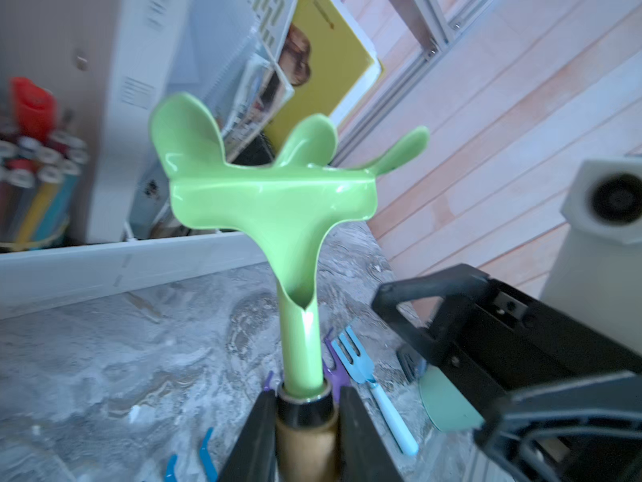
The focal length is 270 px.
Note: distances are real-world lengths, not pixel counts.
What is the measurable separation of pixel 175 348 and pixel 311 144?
0.886 ft

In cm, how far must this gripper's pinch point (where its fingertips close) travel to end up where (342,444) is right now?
2.7

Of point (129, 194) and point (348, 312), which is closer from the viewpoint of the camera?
point (129, 194)

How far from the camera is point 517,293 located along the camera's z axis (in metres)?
0.165

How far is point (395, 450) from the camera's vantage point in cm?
40.1

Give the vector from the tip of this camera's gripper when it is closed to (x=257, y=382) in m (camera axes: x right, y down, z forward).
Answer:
(-0.072, 0.105, 0.219)

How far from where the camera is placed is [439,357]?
17.2cm

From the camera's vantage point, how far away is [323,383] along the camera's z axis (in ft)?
0.251

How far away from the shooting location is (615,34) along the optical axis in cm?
49.2

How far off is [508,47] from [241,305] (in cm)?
69.7

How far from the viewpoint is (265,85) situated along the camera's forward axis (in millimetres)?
199

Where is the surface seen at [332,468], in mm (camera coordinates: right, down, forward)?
(3, 57, 71)

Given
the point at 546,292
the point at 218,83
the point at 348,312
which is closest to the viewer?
the point at 546,292

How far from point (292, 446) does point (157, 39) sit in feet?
0.475

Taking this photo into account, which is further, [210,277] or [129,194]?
[210,277]

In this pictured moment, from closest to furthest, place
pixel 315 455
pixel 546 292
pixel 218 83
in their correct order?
1. pixel 315 455
2. pixel 546 292
3. pixel 218 83

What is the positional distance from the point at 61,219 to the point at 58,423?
153 mm

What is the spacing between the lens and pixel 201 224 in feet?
0.249

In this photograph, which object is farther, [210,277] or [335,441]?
[210,277]

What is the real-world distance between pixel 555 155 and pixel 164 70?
2.239ft

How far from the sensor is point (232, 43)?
17.9 centimetres

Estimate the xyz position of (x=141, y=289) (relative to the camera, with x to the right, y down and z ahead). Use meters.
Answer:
(-0.190, 0.048, 0.276)

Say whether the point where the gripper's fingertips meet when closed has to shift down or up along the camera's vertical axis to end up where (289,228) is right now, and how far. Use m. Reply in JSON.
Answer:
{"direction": "up", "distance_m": 0.056}

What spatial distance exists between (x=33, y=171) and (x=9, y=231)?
0.193ft

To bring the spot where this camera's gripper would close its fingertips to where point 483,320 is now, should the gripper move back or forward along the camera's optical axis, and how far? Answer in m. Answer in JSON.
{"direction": "forward", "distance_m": 0.073}

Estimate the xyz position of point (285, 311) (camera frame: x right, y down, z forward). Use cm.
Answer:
(-1.0, 1.9, 7.6)

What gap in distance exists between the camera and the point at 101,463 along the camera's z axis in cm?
19.6
